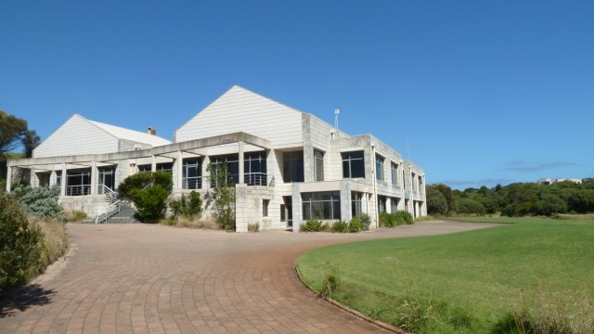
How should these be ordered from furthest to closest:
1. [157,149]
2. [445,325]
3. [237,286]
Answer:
[157,149] → [237,286] → [445,325]

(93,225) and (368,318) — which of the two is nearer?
(368,318)

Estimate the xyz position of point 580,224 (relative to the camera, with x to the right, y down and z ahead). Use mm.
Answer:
(10308, 2109, 15539)

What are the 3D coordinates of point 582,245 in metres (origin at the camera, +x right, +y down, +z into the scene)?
(5.89, 1.62, 8.82)

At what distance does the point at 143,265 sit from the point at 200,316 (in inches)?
211

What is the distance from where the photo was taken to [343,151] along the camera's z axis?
3550 centimetres

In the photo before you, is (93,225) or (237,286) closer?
(237,286)

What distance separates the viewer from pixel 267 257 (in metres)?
13.0

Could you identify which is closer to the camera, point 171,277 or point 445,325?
point 445,325

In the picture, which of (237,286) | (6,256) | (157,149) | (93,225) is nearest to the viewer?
(6,256)

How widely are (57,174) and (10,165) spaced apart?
4014 mm

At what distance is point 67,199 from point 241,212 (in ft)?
58.4

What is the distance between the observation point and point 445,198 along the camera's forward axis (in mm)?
69562

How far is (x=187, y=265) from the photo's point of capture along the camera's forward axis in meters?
11.2

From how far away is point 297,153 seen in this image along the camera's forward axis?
3375 centimetres

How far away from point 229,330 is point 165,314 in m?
1.34

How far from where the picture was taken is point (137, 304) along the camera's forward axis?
278 inches

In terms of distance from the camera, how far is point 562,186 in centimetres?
7169

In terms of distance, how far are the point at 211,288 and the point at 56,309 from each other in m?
2.67

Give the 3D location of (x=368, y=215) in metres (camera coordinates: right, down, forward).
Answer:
(4.92, 3.38, 29.62)

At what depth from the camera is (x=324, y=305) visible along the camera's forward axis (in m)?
7.18

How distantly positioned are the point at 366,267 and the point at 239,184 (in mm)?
18380

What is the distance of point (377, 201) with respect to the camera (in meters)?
34.9
